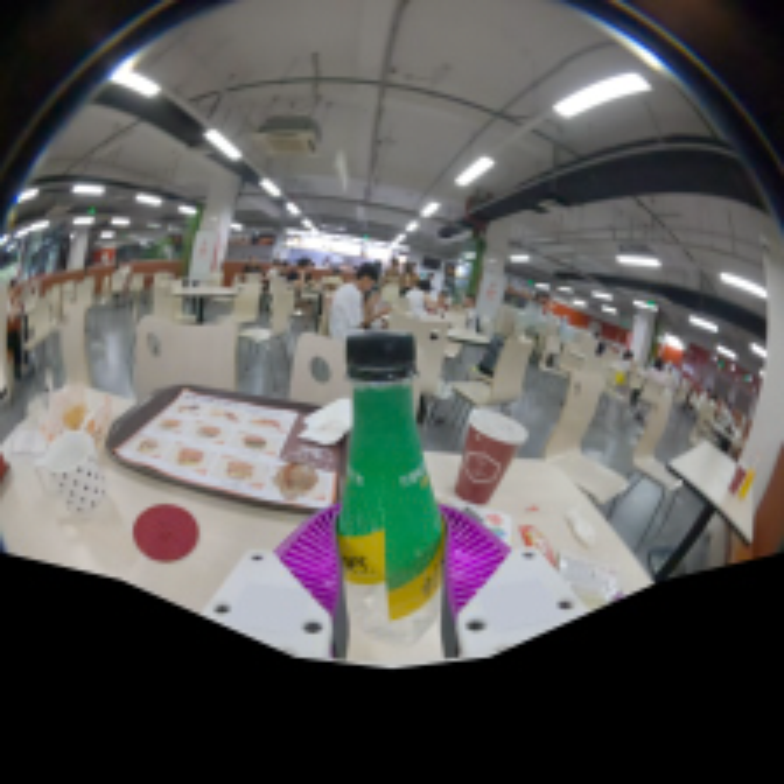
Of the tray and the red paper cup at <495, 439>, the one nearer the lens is the red paper cup.
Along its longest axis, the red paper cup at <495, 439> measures 129 millimeters.
